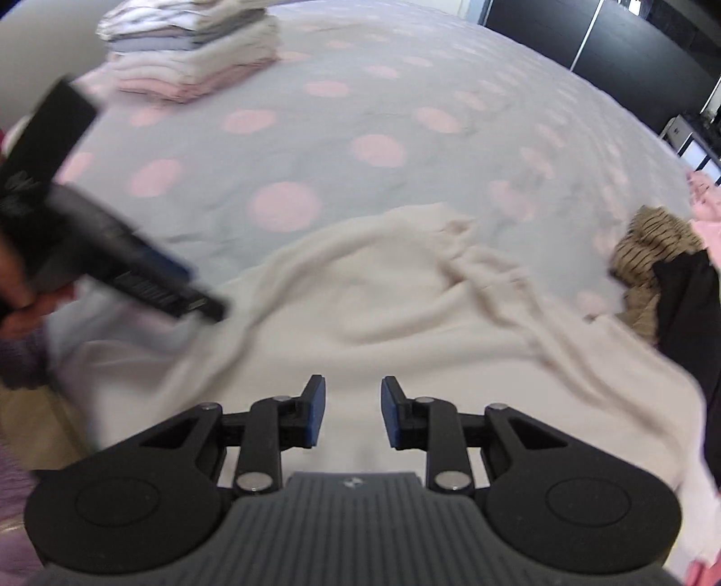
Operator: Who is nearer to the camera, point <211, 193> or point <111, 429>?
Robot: point <111, 429>
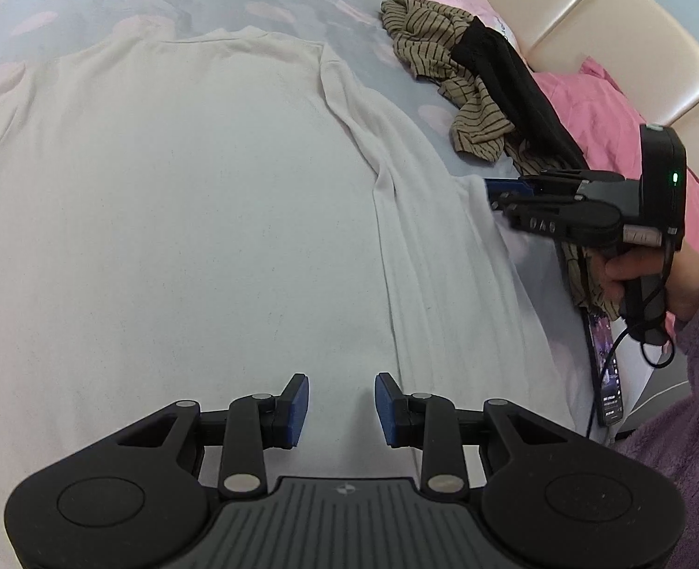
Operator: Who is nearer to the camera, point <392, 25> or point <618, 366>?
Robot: point <618, 366>
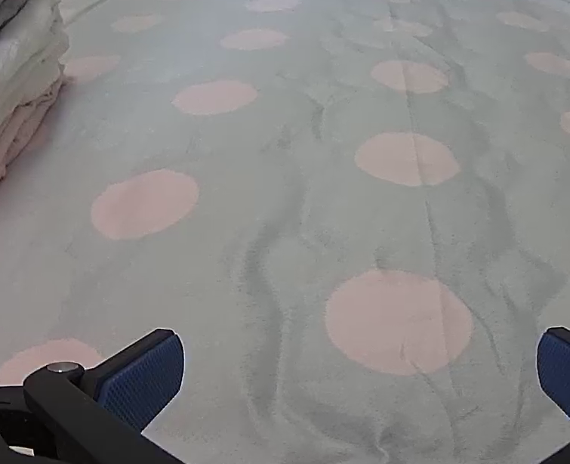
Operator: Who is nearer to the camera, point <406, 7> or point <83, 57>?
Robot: point <83, 57>
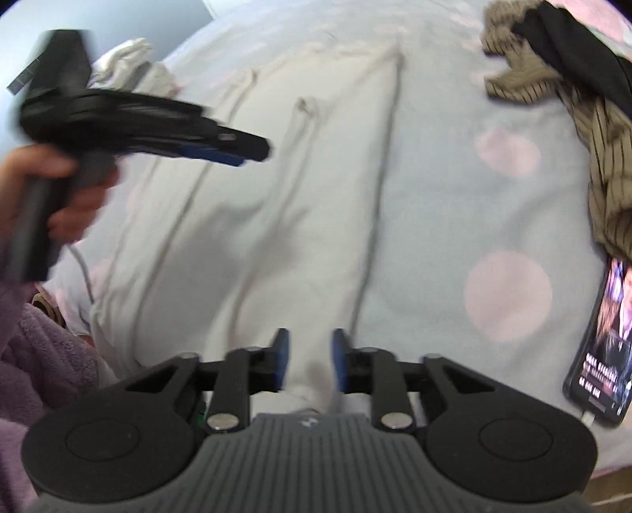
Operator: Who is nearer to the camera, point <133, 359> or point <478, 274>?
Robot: point <478, 274>
